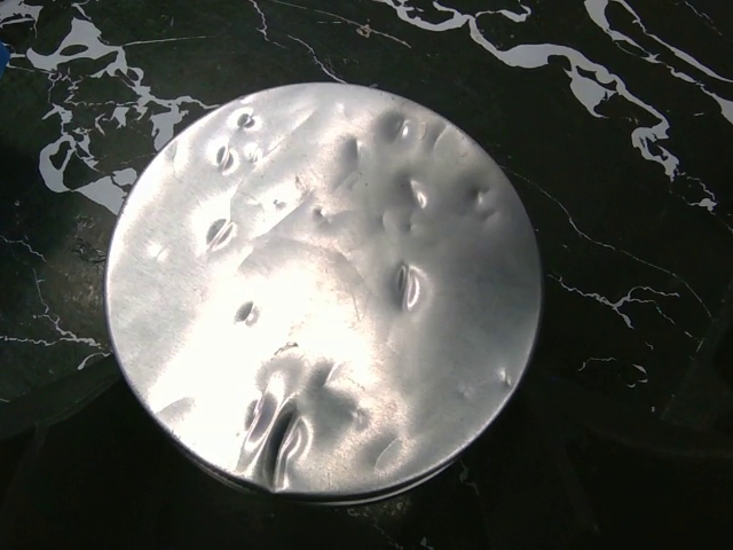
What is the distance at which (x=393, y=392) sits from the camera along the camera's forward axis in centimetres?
8.3

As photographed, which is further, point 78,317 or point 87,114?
point 87,114

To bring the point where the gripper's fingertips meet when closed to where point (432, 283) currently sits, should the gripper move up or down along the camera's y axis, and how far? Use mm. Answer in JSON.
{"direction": "up", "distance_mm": 18}

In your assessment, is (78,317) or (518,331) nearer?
(518,331)

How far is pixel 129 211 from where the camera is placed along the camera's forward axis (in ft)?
0.30

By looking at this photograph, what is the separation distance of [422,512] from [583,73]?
0.17 metres

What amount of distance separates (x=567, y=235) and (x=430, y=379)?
11.4 centimetres

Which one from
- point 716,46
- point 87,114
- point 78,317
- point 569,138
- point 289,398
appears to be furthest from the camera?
point 716,46

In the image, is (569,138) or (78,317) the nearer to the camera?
(78,317)

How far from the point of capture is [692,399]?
0.540ft

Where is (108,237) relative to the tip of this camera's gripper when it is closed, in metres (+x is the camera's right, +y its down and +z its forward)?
(-0.070, -0.031, 0.007)

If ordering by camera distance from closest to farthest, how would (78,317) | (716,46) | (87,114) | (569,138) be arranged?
(78,317)
(87,114)
(569,138)
(716,46)

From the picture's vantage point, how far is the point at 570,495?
59 millimetres

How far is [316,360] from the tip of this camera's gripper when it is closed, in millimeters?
65

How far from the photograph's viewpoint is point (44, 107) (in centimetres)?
16.8

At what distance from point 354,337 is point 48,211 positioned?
129mm

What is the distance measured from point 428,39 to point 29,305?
17.4cm

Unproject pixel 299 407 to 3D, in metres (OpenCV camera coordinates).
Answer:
(-0.011, 0.022, 0.081)

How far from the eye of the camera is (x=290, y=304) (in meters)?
0.09

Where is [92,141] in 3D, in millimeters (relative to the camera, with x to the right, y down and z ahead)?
(-96, -47, 166)

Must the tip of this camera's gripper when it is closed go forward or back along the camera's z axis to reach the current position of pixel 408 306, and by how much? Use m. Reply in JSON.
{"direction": "back", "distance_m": 0.060}

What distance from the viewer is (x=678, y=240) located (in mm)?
183

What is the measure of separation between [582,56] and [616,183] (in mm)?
58

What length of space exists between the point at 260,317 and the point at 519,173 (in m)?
0.13

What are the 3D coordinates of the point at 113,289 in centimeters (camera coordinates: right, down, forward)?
(-4.5, 0.3, 8.5)

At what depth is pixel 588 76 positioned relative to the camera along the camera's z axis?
0.20m

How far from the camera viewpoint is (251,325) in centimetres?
8.5
